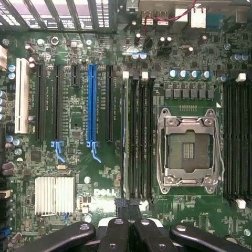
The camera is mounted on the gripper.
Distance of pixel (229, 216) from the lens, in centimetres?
25.8 centimetres.
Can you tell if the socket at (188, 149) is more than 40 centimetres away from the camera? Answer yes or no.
No.
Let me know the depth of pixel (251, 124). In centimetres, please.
26.0 centimetres.
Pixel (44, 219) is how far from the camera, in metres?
0.242 metres.
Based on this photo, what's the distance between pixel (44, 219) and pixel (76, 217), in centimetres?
3.8 centimetres.
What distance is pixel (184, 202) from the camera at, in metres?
0.254 metres.
